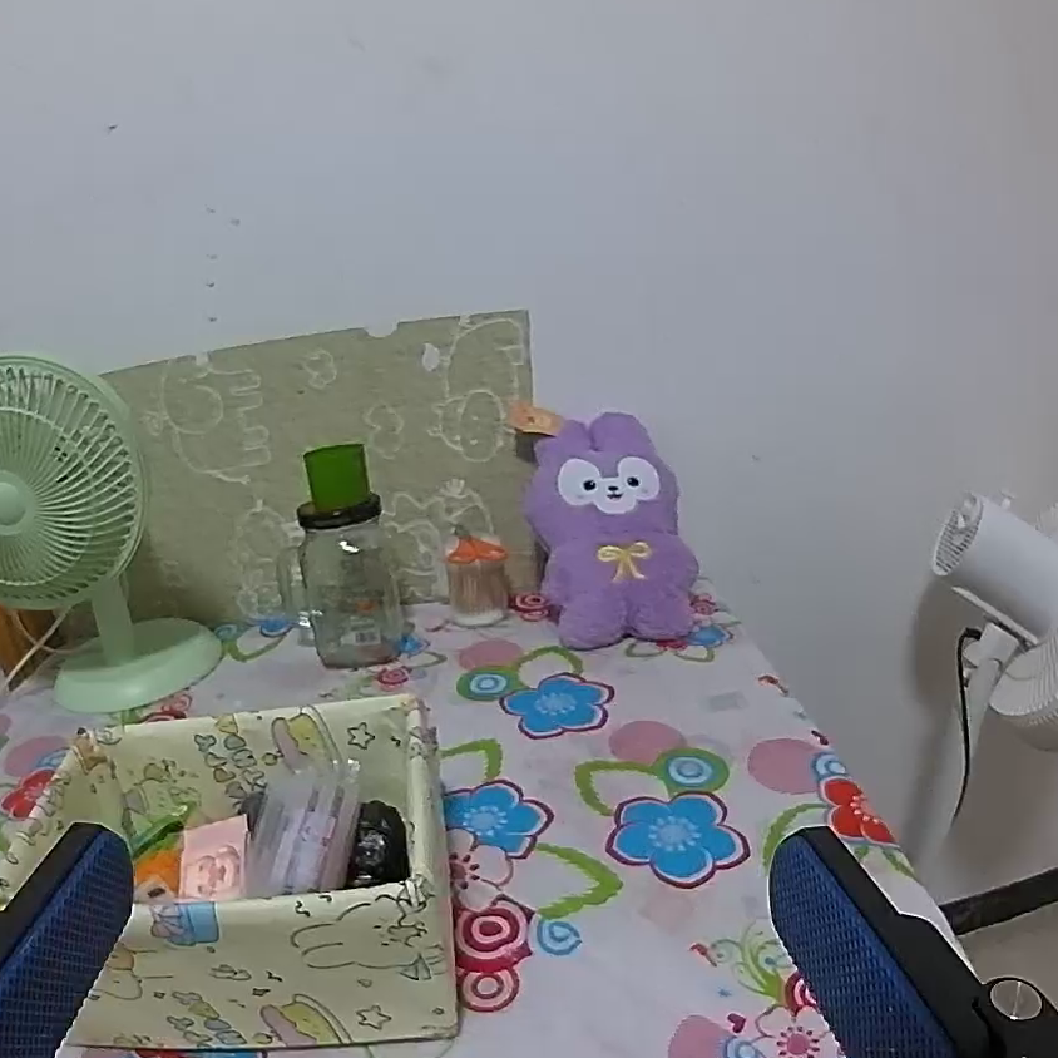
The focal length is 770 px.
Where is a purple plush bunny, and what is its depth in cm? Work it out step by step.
Pixel: (616, 535)
Edges: (541, 550), (679, 519)
Span in the image = sqrt((679 - 541)^2 + (550 - 519)^2) = 141 px
Actual span ≈ 12.6 cm
Distance from the camera = focal length * actual span / span in the image = 770 * 12.6 / 141 = 68.8 cm
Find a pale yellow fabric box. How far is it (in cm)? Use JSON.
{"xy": [252, 871], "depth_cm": 33.0}
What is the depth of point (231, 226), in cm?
65.3
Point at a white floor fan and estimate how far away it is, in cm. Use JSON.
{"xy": [1051, 604], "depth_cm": 58.1}
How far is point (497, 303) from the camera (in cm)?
68.5
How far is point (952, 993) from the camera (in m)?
0.065
